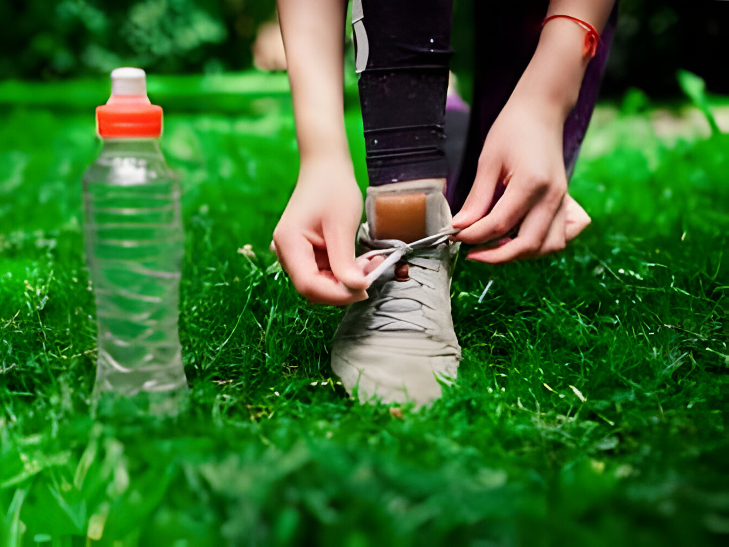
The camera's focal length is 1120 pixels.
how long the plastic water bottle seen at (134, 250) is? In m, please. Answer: Looks like 0.238 m.
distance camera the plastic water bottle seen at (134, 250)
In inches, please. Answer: Approximately 30.4 in.
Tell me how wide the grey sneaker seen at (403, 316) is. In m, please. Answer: Probably around 0.079 m.
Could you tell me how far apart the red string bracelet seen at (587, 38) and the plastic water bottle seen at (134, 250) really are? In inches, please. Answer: About 14.7 in apart.
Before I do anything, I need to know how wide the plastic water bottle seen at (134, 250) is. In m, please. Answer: Roughly 0.064 m.
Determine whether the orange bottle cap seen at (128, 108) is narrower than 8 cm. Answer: yes
